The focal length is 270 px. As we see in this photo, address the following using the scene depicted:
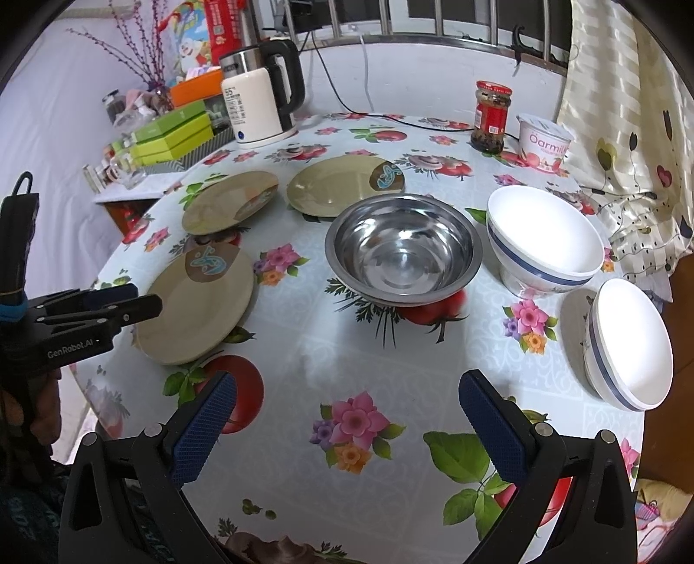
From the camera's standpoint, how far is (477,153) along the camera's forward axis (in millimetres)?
389

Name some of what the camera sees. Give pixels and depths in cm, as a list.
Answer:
- table (391, 369): 18.7 cm

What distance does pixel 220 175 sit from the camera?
0.428m

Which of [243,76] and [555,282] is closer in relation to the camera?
[555,282]

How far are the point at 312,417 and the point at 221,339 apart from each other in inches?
3.86

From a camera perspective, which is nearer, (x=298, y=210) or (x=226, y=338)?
(x=226, y=338)

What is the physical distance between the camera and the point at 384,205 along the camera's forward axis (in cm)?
24.6

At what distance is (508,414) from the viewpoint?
0.070m

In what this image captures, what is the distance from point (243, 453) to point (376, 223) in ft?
0.754

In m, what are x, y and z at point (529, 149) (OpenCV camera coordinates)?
(0.327, -0.261, 0.340)

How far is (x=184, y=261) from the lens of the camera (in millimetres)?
273

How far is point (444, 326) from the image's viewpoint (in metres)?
0.202

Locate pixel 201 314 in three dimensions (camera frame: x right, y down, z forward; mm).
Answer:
(-142, 19, 234)

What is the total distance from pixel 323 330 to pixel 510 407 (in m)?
0.158

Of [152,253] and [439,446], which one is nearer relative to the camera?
[439,446]

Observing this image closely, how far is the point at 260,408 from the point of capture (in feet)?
0.586

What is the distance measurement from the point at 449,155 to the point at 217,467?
51.2 centimetres

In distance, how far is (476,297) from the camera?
21.3 centimetres
